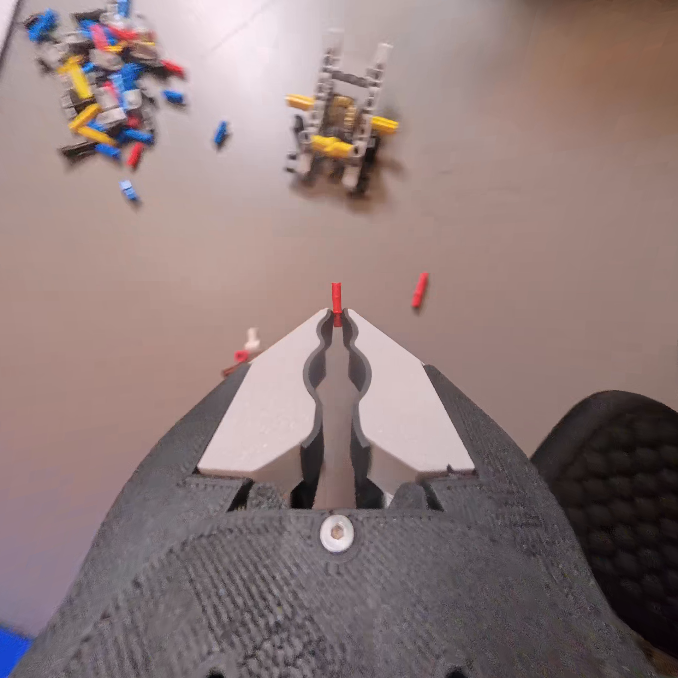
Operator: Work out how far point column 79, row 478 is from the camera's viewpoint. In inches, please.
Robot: 7.5 in or so.
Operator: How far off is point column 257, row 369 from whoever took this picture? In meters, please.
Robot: 0.093 m from the camera.
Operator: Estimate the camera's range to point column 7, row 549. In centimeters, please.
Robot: Roughly 18.8 cm from the viewpoint.
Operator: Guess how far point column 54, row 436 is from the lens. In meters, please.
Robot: It's 0.190 m away.
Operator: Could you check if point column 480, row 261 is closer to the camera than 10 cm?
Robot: no
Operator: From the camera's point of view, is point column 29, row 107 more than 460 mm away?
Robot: no
